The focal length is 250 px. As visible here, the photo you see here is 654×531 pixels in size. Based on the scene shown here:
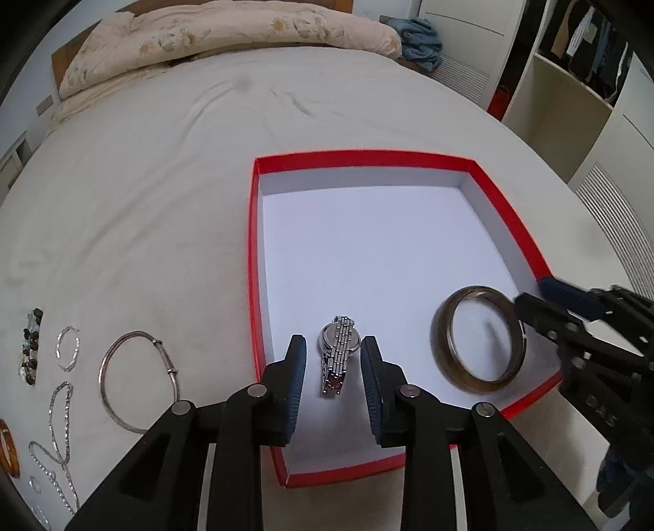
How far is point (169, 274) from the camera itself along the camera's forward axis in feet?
0.51

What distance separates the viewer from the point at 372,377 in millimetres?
88

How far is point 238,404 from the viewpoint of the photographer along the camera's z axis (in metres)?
0.07

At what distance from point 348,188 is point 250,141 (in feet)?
0.47

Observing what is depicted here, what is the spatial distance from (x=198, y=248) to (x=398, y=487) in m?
0.21

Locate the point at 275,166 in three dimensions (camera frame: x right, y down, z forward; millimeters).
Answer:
(-43, -86, 176)

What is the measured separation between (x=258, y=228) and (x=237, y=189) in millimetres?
66

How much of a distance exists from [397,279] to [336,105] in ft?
1.03

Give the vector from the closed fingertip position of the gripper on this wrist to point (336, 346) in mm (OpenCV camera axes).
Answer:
(2, 2, 0)

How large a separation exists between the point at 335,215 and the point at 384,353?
0.356ft

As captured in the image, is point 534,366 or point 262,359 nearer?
point 262,359

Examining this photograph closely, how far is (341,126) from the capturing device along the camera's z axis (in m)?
0.28

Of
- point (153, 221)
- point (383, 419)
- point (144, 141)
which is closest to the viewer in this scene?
point (383, 419)

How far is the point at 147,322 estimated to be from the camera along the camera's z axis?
0.14 meters

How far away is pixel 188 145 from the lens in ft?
0.80

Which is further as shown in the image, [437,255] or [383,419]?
[437,255]

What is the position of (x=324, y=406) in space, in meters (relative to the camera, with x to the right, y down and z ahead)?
(-0.004, 0.069, 0.123)

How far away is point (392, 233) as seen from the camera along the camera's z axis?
187mm

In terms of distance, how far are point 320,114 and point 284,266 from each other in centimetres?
26.3

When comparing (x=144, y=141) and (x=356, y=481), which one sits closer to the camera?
(x=356, y=481)

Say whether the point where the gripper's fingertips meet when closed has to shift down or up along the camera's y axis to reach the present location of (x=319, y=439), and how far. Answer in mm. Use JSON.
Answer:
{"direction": "down", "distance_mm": 51}

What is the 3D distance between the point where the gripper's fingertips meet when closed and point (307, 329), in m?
0.02

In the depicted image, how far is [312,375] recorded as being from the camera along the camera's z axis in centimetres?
13.1

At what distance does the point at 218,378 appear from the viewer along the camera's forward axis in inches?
4.93

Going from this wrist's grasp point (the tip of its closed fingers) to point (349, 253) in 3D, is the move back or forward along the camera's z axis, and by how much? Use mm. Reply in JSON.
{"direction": "forward", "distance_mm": 43}

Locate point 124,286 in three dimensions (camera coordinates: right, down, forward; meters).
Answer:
(-0.159, 0.006, 0.145)

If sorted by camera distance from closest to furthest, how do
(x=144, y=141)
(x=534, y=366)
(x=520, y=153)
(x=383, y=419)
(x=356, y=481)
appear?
1. (x=383, y=419)
2. (x=356, y=481)
3. (x=534, y=366)
4. (x=144, y=141)
5. (x=520, y=153)
